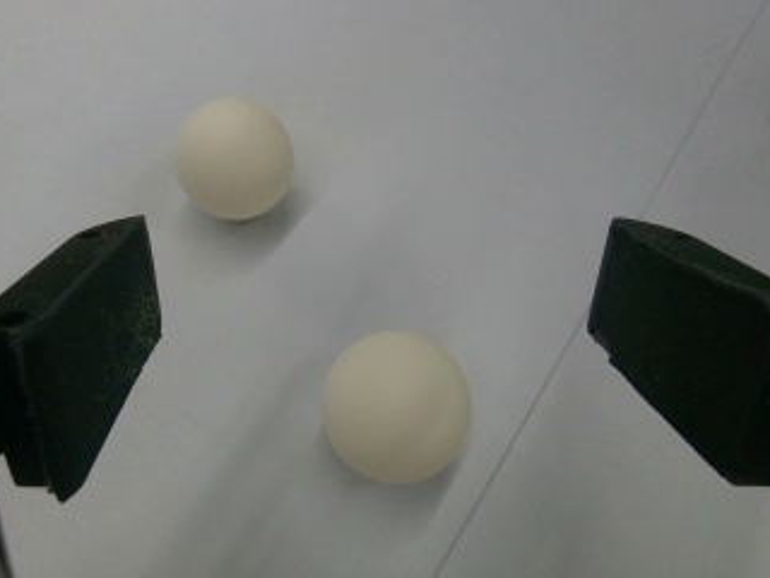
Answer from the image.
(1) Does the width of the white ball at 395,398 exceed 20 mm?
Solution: yes
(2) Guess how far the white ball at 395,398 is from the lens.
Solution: roughly 12.6 cm
